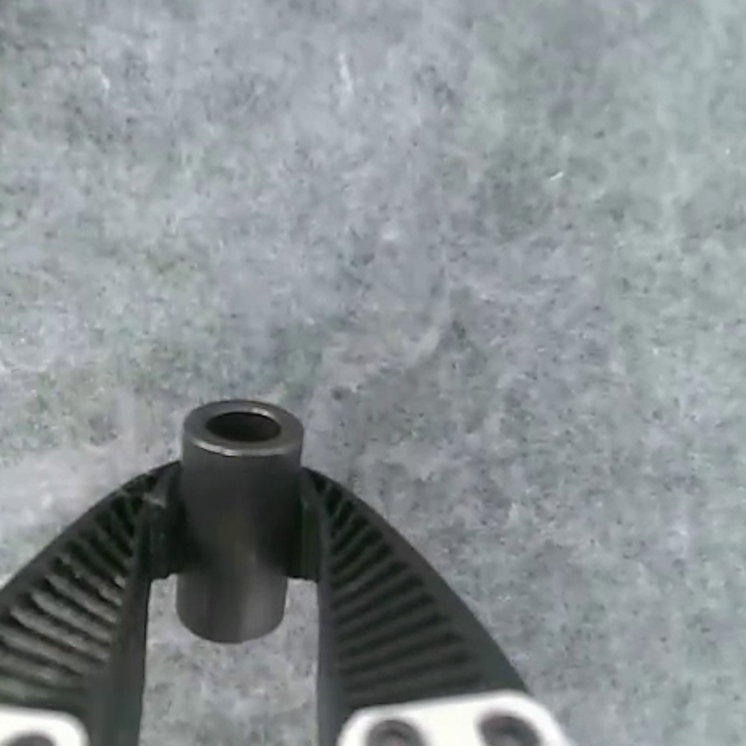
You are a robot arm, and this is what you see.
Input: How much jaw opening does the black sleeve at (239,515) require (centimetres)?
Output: Looks like 1.9 centimetres.
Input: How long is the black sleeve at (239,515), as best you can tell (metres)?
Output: Maybe 0.040 metres.
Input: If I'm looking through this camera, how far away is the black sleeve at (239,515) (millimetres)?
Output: About 113 millimetres from the camera.
